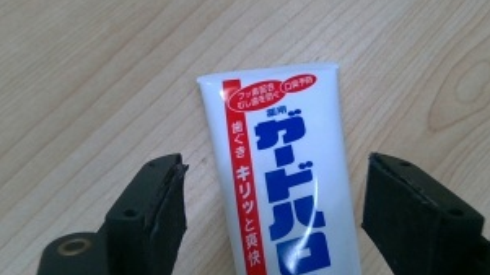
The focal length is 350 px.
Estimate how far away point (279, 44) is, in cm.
16.4
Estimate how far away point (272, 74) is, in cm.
15.1
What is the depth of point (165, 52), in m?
0.16
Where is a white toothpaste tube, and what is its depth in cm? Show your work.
Pixel: (272, 106)
Endpoints: (228, 221), (352, 206)
Size in pixels = sqrt((352 - 228)^2 + (221 - 206)^2) = 125 px
Actual size: about 4.7 cm
Depth = focal length * actual size / size in pixels = 350 * 4.7 / 125 = 13.2 cm
